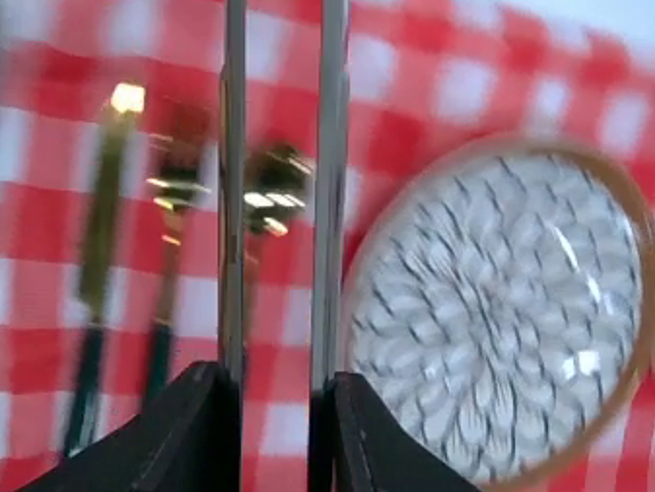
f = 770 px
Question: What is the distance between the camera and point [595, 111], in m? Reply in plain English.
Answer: The camera sees point [595, 111] at a depth of 0.429 m.

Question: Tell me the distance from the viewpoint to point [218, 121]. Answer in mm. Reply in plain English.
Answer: The distance between the lens and point [218, 121] is 353 mm.

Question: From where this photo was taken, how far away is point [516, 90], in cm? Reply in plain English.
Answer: Point [516, 90] lies at roughly 39.9 cm from the camera.

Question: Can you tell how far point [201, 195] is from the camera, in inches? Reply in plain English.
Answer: Point [201, 195] lies at roughly 14.2 in from the camera.

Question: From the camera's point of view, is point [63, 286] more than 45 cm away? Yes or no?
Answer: No

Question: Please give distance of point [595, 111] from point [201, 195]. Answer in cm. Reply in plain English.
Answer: The estimated distance from point [201, 195] to point [595, 111] is 22.4 cm.

